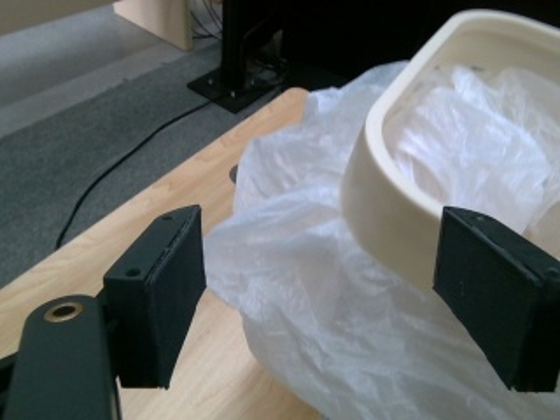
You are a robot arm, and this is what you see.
### From where this photo was taken, how far away is the point at 322,287? Roughly is fine.
Around 14cm

### From where this photo was taken, how far away is the cream waste bin at 406,193? Roughly is fine.
Around 10cm

### From where this photo was taken, how far away is the point at 14,97? Roughly is fine.
Around 160cm

### From where this photo was taken, how far away is the point at 90,62? Roughly is fine.
Around 183cm

